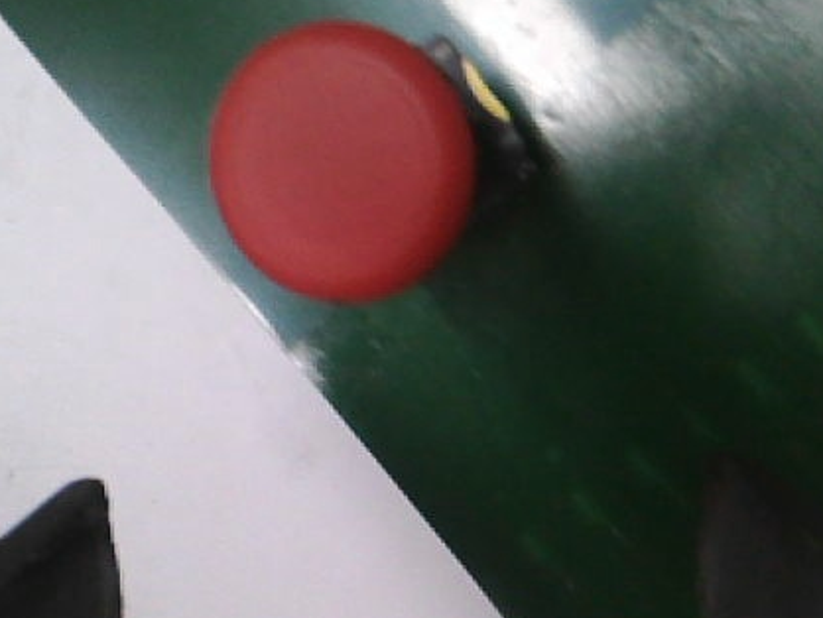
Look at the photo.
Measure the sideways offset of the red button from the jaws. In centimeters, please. 1.1 to the left
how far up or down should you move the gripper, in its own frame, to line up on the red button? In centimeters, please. 4.6 up
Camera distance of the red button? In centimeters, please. 12.2
